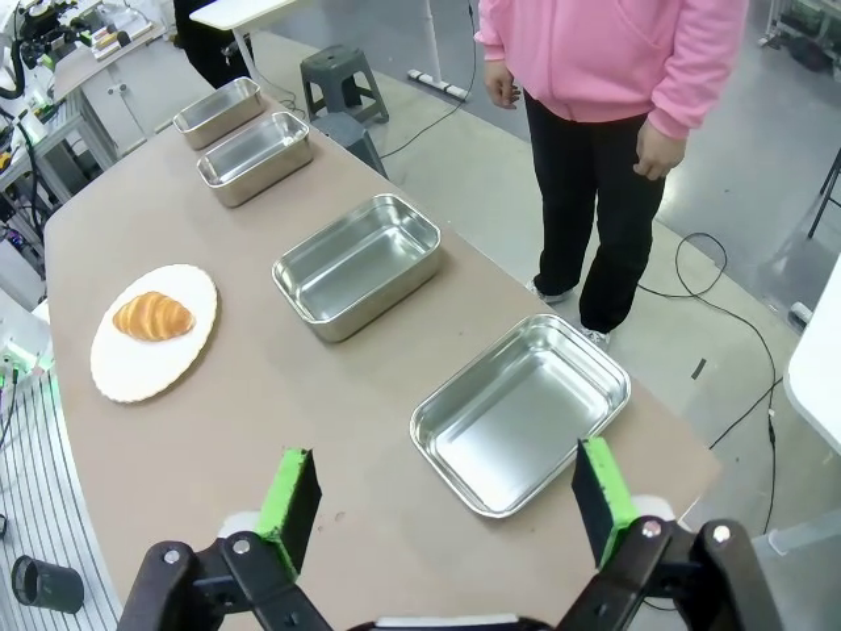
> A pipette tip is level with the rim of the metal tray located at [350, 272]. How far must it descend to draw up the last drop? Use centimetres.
~5.1 centimeters
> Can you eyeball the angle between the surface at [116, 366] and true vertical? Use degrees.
~81 deg
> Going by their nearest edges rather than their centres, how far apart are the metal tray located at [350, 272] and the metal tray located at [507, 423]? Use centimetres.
~12.7 centimeters
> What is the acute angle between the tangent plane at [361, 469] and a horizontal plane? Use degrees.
~0 deg
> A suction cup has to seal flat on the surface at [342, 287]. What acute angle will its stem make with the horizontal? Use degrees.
~90 deg
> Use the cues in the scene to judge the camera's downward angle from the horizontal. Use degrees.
~55 deg
